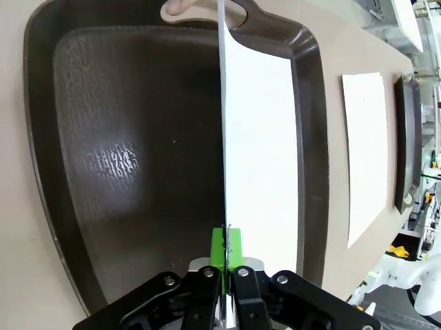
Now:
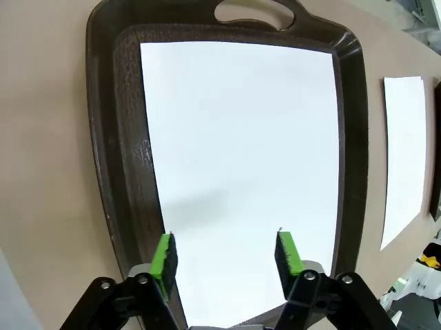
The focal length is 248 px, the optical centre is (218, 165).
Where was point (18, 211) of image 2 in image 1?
out of view
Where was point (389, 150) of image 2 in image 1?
[350, 148]
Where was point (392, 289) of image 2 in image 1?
[363, 283]
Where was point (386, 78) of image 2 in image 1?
[345, 75]
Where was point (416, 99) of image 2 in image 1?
[376, 95]
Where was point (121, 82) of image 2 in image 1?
[61, 92]
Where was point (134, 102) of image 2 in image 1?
[75, 112]
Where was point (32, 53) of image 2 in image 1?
out of view
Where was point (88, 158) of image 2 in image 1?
[31, 175]
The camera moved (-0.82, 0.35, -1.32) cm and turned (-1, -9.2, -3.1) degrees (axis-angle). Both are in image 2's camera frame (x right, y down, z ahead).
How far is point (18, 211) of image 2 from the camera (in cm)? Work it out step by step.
In image 1: out of view, so can't triangulate
Estimated depth ~ 15.3 cm
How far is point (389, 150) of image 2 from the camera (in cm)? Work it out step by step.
In image 1: (350, 148)
Lens distortion: too large to triangulate
Estimated depth ~ 34.2 cm
